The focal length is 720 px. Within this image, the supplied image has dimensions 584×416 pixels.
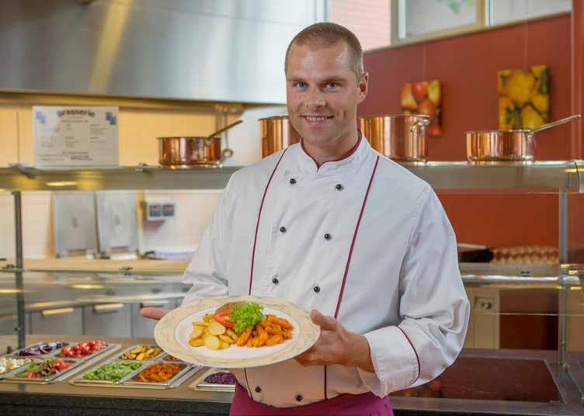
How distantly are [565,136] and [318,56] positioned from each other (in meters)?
3.96

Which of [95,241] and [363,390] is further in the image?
[95,241]

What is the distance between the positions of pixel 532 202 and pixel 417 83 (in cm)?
159

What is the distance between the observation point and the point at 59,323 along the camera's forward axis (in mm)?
3982

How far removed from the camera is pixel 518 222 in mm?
5535

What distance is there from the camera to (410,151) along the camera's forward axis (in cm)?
239

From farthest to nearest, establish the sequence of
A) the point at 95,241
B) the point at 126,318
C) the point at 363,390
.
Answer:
the point at 95,241, the point at 126,318, the point at 363,390

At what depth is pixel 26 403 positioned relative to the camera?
243 cm

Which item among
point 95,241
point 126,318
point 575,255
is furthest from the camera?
point 95,241

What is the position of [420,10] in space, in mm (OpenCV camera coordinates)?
(1146, -1762, 6406)

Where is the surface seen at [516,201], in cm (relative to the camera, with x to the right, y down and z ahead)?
(173, -5, 554)

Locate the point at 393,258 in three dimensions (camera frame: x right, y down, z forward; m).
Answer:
(0.23, 0.12, 1.66)

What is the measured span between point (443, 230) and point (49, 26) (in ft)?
12.8

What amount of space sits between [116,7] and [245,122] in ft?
4.43

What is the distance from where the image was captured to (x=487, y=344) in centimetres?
316

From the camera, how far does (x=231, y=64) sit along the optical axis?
5.54m

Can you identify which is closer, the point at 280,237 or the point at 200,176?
the point at 280,237

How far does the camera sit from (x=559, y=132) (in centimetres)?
513

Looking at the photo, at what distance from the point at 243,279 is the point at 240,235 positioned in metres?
0.11

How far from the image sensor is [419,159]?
2.41 meters

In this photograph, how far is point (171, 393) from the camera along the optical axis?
239 centimetres

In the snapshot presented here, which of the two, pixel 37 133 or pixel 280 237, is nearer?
pixel 280 237

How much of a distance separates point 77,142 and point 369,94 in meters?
4.49
